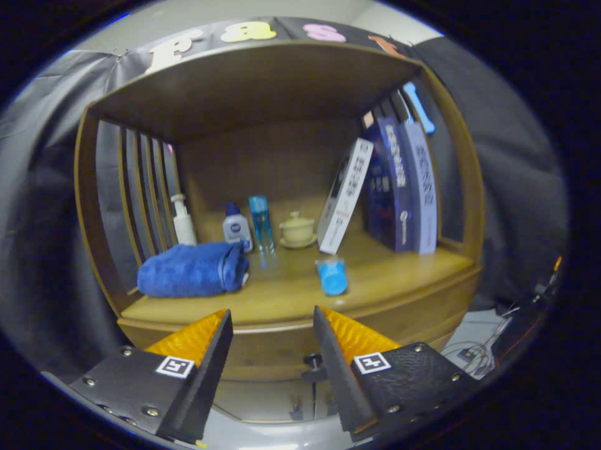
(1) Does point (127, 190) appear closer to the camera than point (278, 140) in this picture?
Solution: yep
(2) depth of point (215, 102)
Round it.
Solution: approximately 0.30 meters
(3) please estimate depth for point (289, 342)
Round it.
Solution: approximately 0.19 meters
